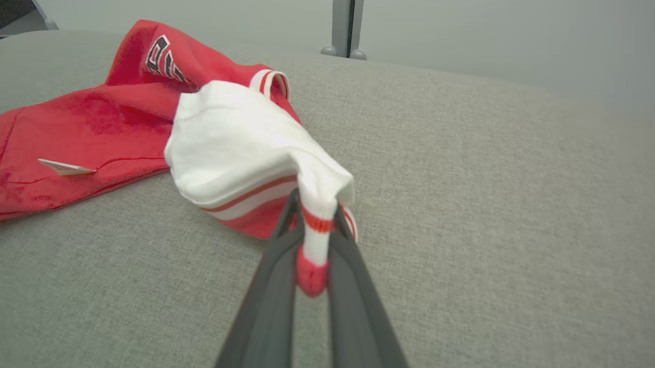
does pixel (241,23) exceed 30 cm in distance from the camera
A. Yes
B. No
A.
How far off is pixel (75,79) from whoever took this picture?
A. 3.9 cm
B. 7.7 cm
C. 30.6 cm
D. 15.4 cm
C.
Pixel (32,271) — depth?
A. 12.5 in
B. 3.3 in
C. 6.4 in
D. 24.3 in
C.
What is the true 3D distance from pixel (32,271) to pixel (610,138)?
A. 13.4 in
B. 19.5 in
B.
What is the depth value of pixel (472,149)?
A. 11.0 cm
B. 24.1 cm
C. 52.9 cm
B.
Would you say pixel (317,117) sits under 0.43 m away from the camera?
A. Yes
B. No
A.
